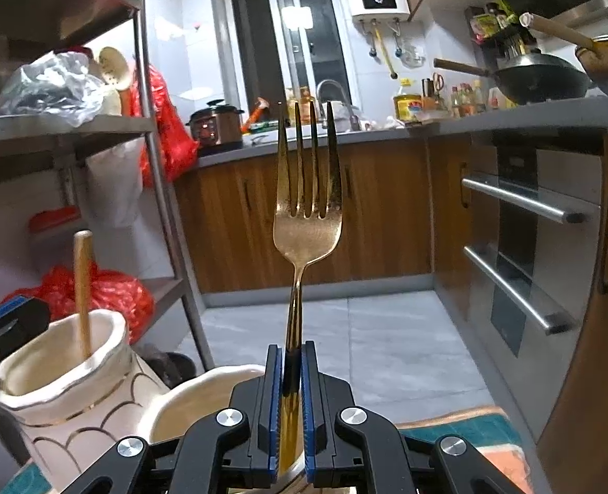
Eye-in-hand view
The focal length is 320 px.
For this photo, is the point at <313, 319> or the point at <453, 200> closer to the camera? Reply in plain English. I'd say the point at <453, 200>.
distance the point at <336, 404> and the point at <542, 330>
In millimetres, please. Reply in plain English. My estimate is 592 millimeters.
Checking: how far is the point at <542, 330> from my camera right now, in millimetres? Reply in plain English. Somewhere near 467 millimeters.
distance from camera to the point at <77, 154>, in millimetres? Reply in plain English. Depth: 772 millimeters.
